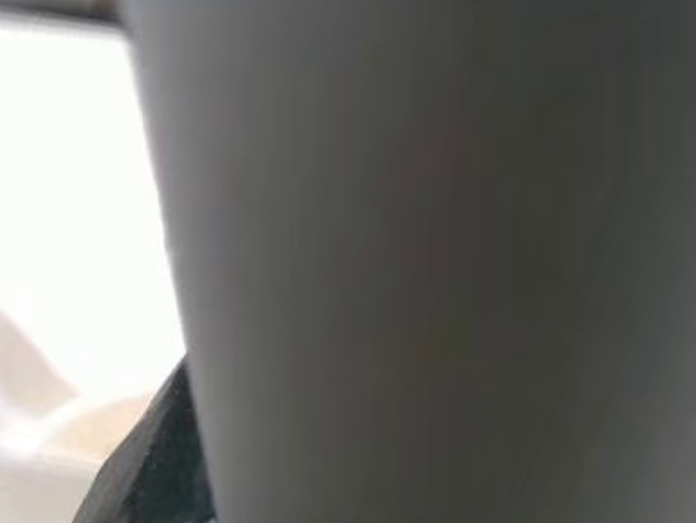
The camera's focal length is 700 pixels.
depth reading for pixel <251, 76> (m) = 0.045
pixel <305, 52> depth value (m) = 0.043
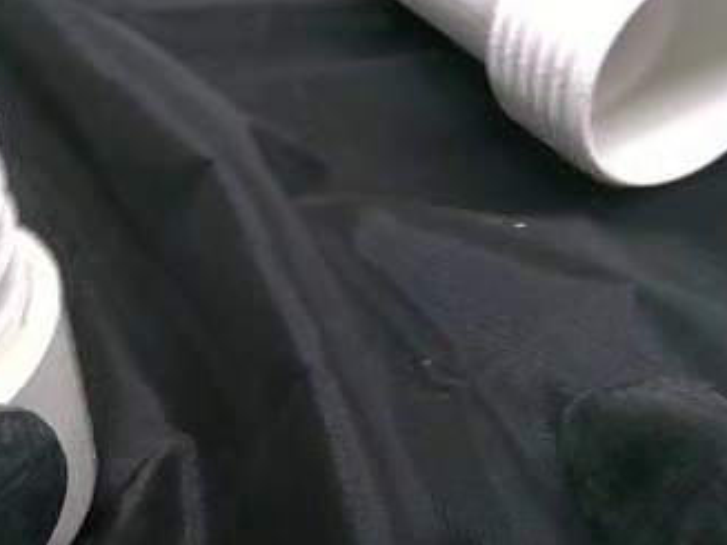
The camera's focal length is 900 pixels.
depth reading for pixel <247, 221> (m) = 0.171
pixel <150, 321> depth value (m) = 0.167
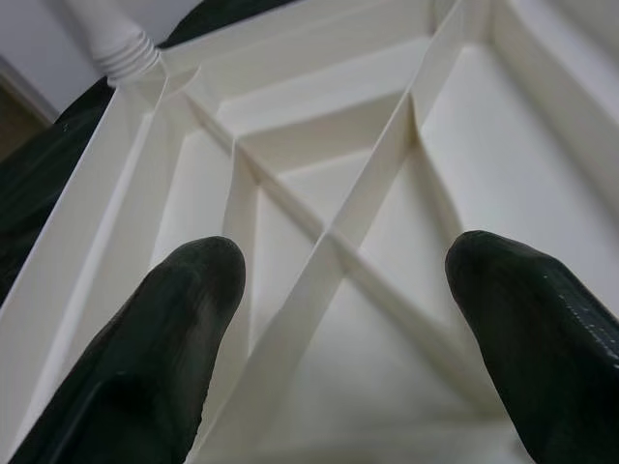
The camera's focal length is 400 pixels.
depth reading for pixel <309, 51> (m) = 0.251
pixel <191, 203> depth value (m) = 0.203
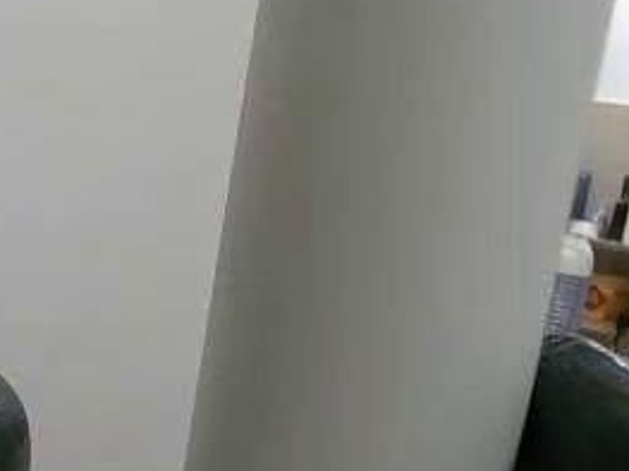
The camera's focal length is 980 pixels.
depth reading for pixel <513, 247> (m) = 0.083
pixel <568, 29> depth value (m) = 0.083
